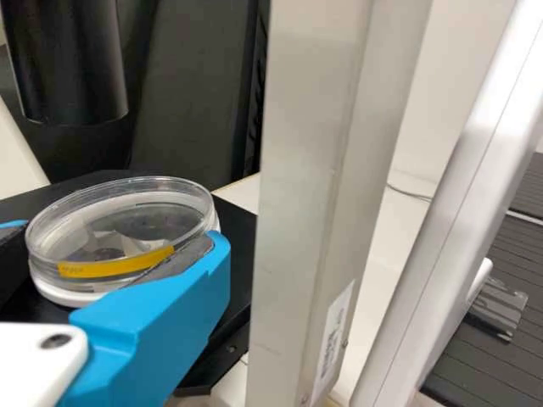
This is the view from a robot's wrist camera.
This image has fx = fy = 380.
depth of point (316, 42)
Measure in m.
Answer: ~0.07 m
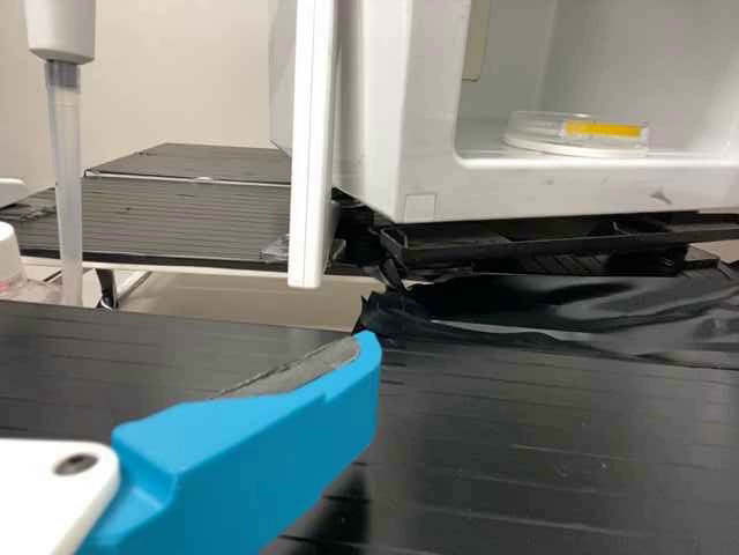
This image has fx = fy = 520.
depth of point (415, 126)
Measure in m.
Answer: ~0.27 m
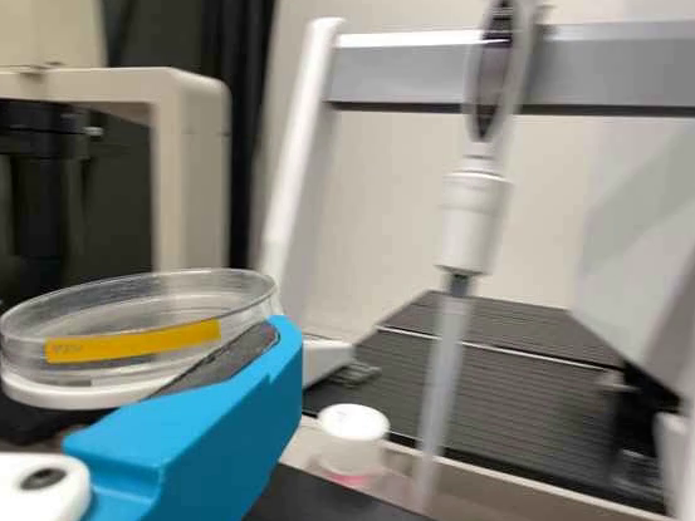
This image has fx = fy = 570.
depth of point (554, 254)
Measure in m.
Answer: ~1.05 m
